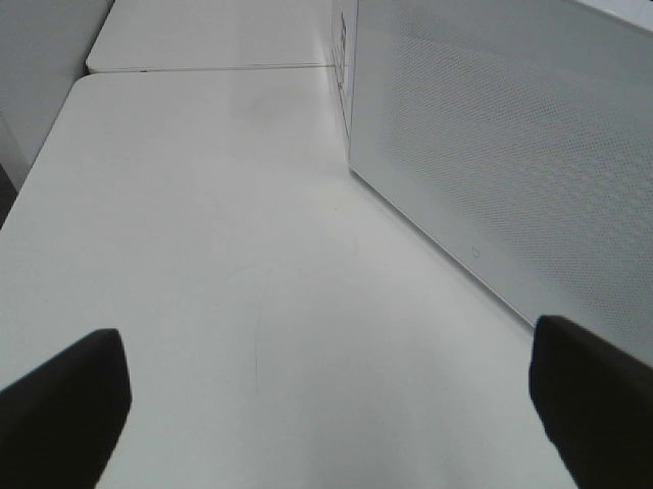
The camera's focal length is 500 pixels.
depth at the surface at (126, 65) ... 72.0 centimeters
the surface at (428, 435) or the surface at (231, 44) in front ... The surface at (428, 435)
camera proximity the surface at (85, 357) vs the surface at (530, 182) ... The surface at (85, 357)
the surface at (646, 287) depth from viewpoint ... 31.3 centimeters
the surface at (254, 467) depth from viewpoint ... 34.9 centimeters
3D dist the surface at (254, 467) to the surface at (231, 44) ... 61.0 centimeters
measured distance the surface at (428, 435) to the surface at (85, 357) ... 31.5 centimeters
